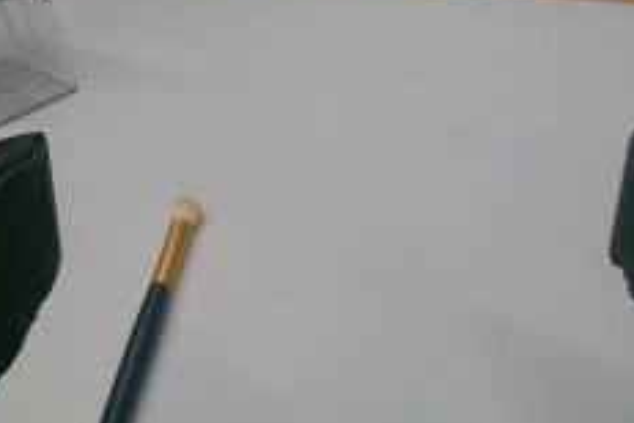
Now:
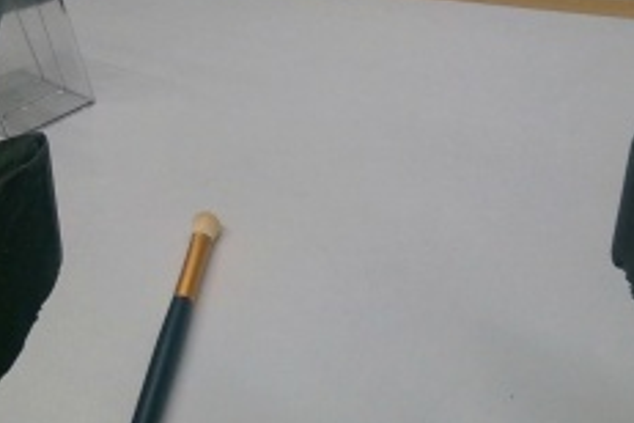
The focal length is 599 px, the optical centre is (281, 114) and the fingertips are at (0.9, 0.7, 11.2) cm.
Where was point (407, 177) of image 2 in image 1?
[397, 164]
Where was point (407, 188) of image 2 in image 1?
[397, 175]
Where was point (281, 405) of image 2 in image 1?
[260, 394]
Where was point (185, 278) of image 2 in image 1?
[163, 265]
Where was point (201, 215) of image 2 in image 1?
[182, 201]
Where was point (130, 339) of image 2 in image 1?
[106, 329]
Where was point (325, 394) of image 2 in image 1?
[307, 383]
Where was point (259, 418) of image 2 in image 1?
[237, 408]
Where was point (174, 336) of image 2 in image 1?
[150, 324]
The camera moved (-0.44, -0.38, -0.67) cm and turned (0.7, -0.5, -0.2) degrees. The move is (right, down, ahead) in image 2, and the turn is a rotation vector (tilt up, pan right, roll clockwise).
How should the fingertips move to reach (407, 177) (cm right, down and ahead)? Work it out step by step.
In image 1: (397, 164)
Lens distortion: small
With the camera's turn undone = (397, 164) rotated by (-0.7, 0.5, 0.2) degrees = (402, 172)
Disparity in x = 402 − 407 = -5 px, too small to triangulate
Depth by eye ≈ 25.9 cm
Right of the camera = (x − centre x) × depth / focal length = (407 − 281) × 25.9 / 599 = 5.4 cm
Down from the camera = (y − centre y) × depth / focal length = (177 − 114) × 25.9 / 599 = 2.7 cm
Offset = (right, down, depth) − fingertips = (5.4, 2.7, 25.9) − (0.9, 0.7, 11.2) = (4.5, 2.0, 14.7) cm
Between the fingers? no
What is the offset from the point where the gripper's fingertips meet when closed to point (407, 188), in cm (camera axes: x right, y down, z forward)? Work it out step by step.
In image 1: (397, 175)
Lens distortion: small
With the camera's turn undone = (397, 175) rotated by (-0.7, 0.5, 0.2) degrees = (402, 183)
Disparity in x = 402 − 407 = -5 px, too small to triangulate
Depth by eye ≈ 25.1 cm
Right of the camera = (x − centre x) × depth / focal length = (407 − 281) × 25.1 / 599 = 5.3 cm
Down from the camera = (y − centre y) × depth / focal length = (188 − 114) × 25.1 / 599 = 3.1 cm
Offset = (right, down, depth) − fingertips = (5.3, 3.1, 25.1) − (0.9, 0.7, 11.2) = (4.4, 2.4, 13.9) cm
Between the fingers? no
